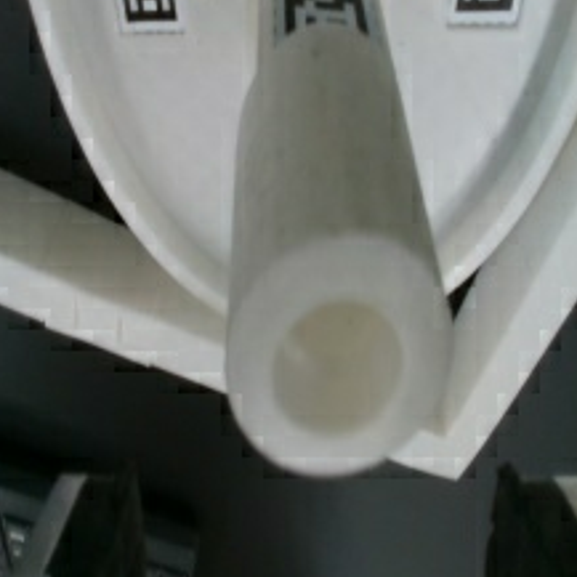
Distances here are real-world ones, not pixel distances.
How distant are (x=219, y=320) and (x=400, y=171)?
149mm

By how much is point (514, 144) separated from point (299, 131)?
0.130 metres

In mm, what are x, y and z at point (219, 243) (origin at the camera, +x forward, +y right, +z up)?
(206, -34, 13)

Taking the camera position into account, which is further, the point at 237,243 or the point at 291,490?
the point at 291,490

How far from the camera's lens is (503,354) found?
19.3cm

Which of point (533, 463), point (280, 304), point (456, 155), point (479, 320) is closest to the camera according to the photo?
point (280, 304)

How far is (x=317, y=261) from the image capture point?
0.218 feet

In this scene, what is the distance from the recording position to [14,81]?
18.4 centimetres

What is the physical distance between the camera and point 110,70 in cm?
17.4

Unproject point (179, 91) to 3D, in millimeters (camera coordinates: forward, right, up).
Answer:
(177, -46, 47)

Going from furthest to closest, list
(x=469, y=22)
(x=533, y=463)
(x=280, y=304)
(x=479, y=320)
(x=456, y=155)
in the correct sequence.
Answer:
(x=533, y=463) → (x=479, y=320) → (x=456, y=155) → (x=469, y=22) → (x=280, y=304)

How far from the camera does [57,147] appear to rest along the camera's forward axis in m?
0.198

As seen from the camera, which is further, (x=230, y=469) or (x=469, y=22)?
(x=230, y=469)

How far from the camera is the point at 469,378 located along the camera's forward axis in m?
0.209

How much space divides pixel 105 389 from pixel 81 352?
2.1 centimetres

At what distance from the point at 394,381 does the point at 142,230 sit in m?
0.143

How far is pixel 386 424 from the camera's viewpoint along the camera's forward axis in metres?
0.085

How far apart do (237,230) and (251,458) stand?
8.82 inches

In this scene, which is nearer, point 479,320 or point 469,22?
point 469,22

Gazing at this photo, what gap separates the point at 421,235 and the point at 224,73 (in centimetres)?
12.1

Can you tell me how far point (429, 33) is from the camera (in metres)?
0.159

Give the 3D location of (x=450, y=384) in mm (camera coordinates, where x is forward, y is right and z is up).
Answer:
(222, 85, -28)

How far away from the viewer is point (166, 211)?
0.197 meters
